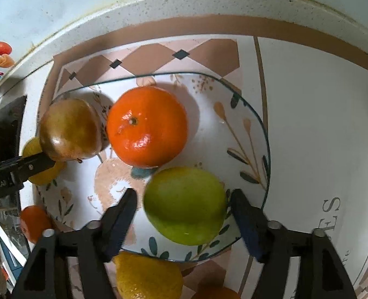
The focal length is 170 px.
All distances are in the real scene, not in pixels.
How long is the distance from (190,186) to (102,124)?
0.396 ft

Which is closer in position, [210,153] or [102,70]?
[210,153]

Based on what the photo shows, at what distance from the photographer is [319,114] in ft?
0.421

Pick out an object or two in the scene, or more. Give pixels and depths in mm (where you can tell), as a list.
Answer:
- floral plate (241, 131): 125 mm
- yellow lemon (32, 150)
- green lime (186, 205): 92 mm
- brown-red apple (71, 130): 113 mm
- orange mandarin (147, 126): 103 mm

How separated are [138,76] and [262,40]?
0.462 ft

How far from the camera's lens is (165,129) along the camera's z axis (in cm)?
10.6

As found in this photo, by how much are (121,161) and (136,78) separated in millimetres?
80

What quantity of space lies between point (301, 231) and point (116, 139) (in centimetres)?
18.9

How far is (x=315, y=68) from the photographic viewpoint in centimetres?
13.0

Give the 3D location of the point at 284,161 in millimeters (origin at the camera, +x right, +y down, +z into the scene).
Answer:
(92, 11, 135)

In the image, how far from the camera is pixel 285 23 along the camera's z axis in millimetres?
136

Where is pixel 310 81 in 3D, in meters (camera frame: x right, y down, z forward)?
(0.136, -0.073, 0.131)

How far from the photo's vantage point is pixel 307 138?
0.131 meters

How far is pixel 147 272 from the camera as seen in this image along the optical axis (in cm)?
10.7

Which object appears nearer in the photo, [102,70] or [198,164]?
[198,164]

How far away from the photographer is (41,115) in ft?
0.666

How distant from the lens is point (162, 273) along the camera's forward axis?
10.9 cm
